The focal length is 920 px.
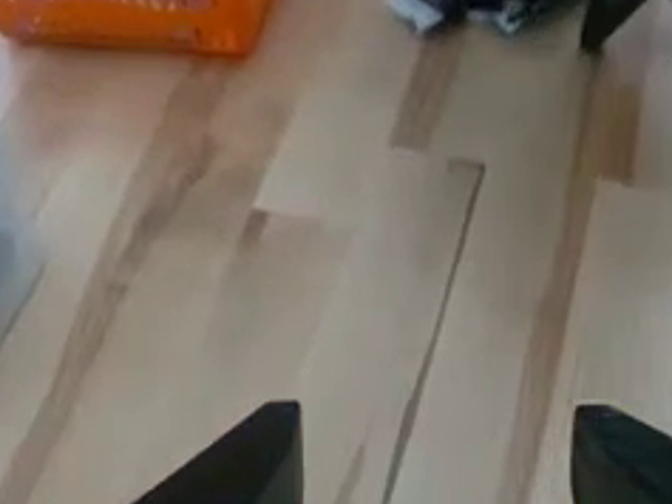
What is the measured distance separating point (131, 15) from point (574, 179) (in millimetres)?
205

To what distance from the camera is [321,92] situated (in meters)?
0.407

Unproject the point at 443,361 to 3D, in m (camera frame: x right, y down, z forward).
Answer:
(0.038, 0.039, 0.324)

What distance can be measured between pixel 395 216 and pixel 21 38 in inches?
8.23

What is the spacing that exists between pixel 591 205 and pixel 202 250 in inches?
6.02

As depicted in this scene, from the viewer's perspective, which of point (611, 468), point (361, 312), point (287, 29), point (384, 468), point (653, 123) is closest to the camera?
point (611, 468)

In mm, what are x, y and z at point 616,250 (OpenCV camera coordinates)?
(105, 0, 342)

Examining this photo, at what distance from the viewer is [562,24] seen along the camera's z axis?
0.416m

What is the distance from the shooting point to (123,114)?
414 millimetres

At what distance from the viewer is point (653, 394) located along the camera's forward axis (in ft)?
1.007

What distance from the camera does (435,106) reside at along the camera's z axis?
15.57 inches

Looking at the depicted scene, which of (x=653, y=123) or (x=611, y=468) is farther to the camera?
(x=653, y=123)

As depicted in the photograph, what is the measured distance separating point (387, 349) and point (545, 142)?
0.378 feet

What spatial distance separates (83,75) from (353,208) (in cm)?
15.4

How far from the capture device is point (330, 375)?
0.326 meters

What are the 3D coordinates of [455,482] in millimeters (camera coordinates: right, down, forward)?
(39, 76, 297)

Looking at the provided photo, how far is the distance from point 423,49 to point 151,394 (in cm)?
19.8

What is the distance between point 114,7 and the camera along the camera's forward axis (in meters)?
0.408

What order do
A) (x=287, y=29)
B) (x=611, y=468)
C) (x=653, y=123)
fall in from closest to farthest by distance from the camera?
(x=611, y=468)
(x=653, y=123)
(x=287, y=29)

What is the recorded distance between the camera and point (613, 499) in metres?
0.089

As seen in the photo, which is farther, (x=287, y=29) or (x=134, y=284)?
(x=287, y=29)

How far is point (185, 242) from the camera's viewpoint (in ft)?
1.206
